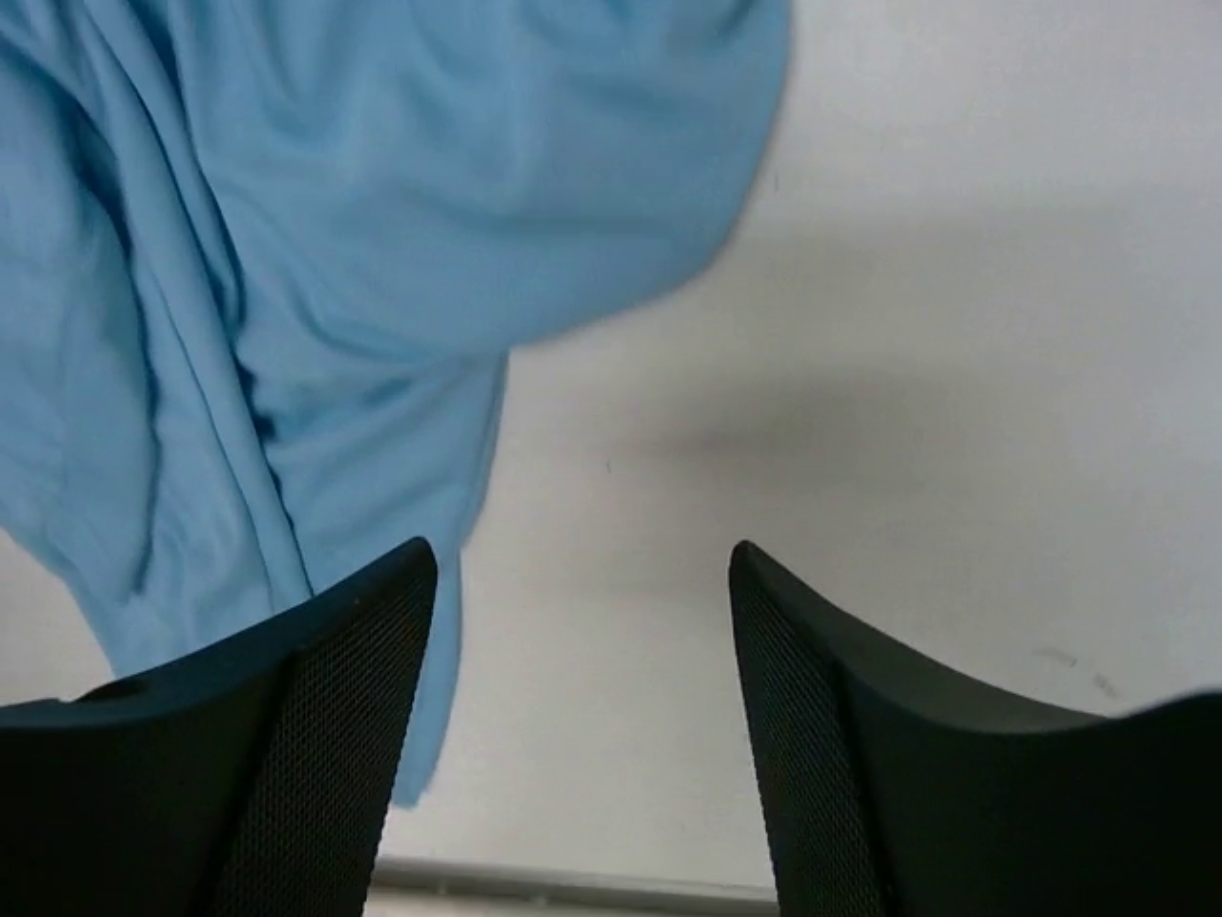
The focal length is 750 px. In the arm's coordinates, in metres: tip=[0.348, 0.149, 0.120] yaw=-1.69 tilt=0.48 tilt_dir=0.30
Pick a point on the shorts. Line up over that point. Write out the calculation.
Shorts: at (382, 230)
Where the gripper would land: (660, 383)
Offset right in the picture: about -0.087 m
Offset up in the picture: about 0.046 m
Picture right, in the arm's axes = (cos(yaw), sin(yaw)) = (cos(-1.69), sin(-1.69)) = (-0.119, -0.993)
Picture up, in the arm's axes = (-sin(yaw), cos(yaw)) = (0.993, -0.119)
Move = offset right * picture right + offset up * picture up = -0.087 * (-0.119, -0.993) + 0.046 * (0.993, -0.119) = (0.056, 0.081) m
New position = tip + move = (0.348, 0.149) + (0.056, 0.081) = (0.404, 0.230) m
Length of the move = sqrt(0.056^2 + 0.081^2) = 0.098 m
Lined up before moving (within 0.02 m)? 0.098 >= 0.02, so no
